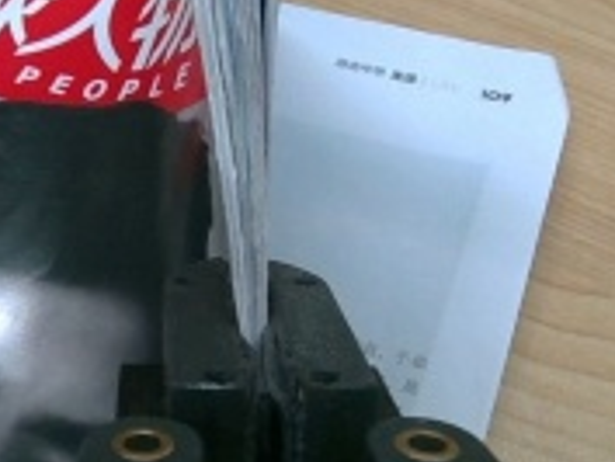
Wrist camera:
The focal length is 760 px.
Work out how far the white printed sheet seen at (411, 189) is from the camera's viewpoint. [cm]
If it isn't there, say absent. 18.0 centimetres
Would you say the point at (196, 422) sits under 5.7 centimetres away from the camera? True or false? False
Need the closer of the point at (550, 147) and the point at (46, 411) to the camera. The point at (46, 411)
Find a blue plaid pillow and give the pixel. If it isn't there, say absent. absent
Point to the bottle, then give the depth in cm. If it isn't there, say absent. absent
